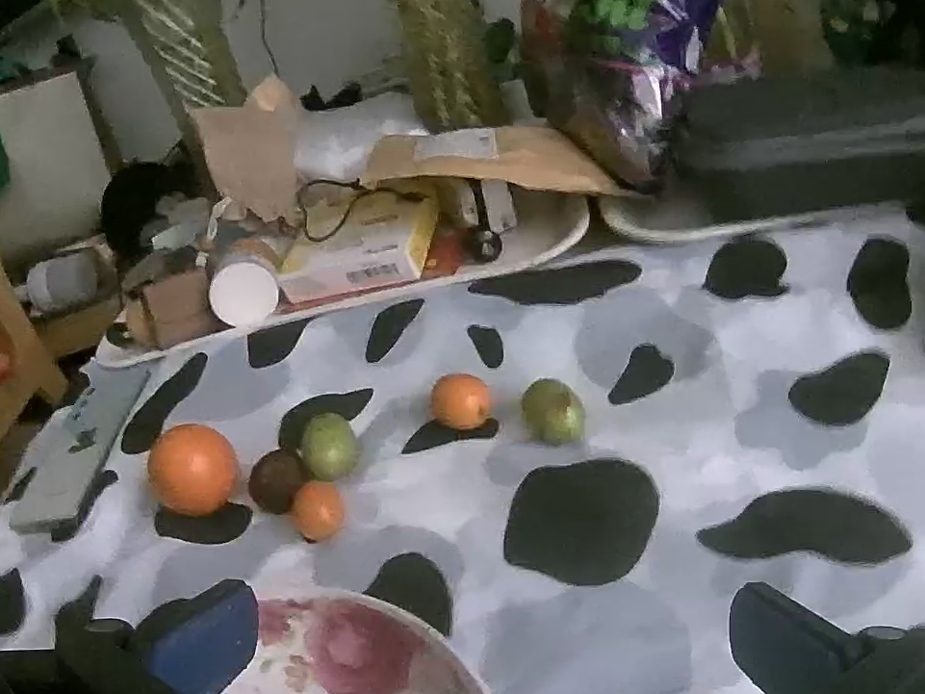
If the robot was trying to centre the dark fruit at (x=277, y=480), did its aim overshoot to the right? Yes.
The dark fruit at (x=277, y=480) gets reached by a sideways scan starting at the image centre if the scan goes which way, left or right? Left.
